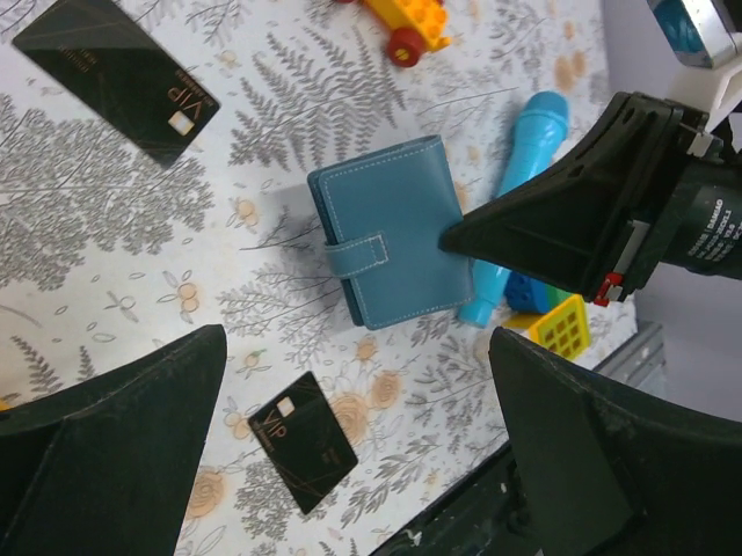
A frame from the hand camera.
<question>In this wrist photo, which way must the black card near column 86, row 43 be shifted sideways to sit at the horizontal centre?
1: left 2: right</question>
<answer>2</answer>
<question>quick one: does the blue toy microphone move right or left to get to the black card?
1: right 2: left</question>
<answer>2</answer>
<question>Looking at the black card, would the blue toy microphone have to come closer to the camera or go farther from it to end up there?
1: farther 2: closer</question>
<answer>2</answer>
